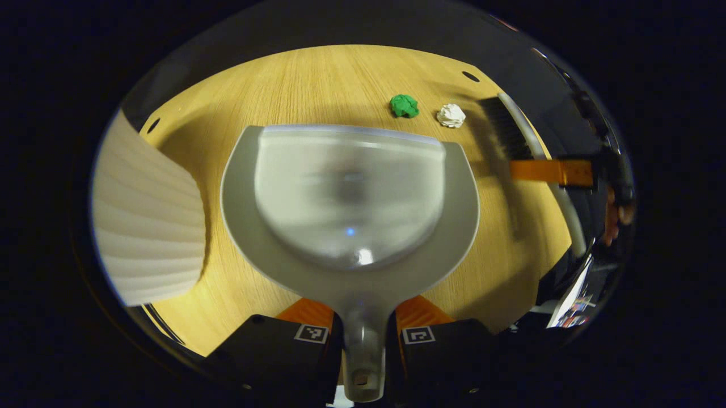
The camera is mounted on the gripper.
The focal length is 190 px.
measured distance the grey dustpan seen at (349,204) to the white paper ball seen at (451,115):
228 millimetres.
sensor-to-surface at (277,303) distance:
152 millimetres.
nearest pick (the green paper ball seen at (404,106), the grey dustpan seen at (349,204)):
The grey dustpan.
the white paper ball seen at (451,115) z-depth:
223 millimetres.
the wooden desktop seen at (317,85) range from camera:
236 millimetres.
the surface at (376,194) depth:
163 millimetres.
